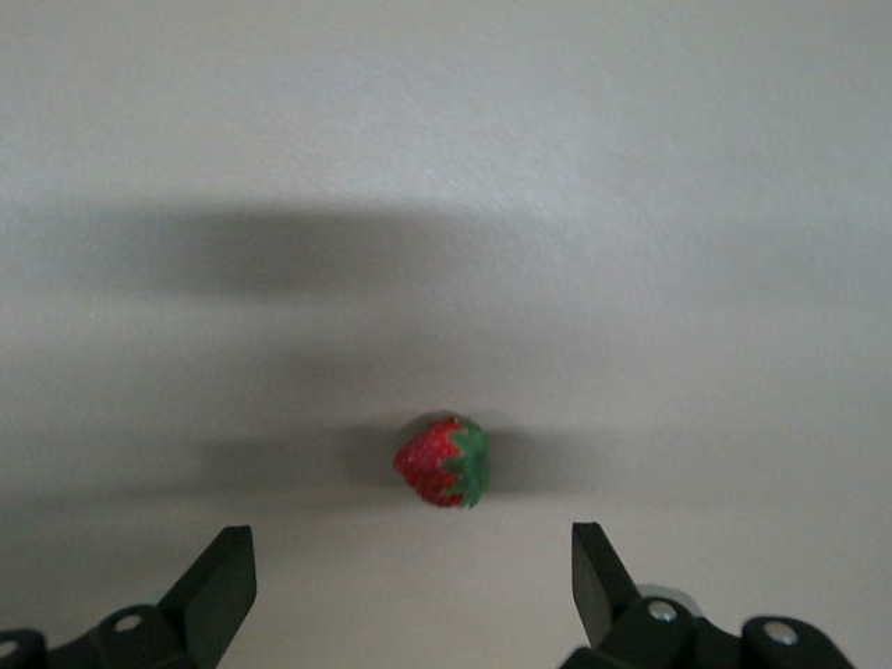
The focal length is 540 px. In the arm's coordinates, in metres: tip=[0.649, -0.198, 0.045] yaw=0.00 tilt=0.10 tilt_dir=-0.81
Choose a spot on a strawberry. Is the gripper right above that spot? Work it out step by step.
Strawberry: pixel (443, 463)
Spot straight below the gripper: (412, 485)
Error right in the picture ≈ 0.011 m
Error up in the picture ≈ 0.009 m
Picture right, in the arm's axes = (cos(yaw), sin(yaw)) = (cos(0.00), sin(0.00)) = (1.000, 0.000)
Picture up, in the arm's axes = (-sin(yaw), cos(yaw)) = (0.000, 1.000)
Move = error right * picture right + error up * picture up = 0.011 * (1.000, 0.000) + 0.009 * (0.000, 1.000) = (0.011, 0.009) m
Goal = tip + move = (0.649, -0.198) + (0.011, 0.009) = (0.660, -0.189) m
Distance to move = sqrt(0.011^2 + 0.009^2) = 0.014 m
Lined up (within 0.02 m)? 0.014 < 0.02, so yes
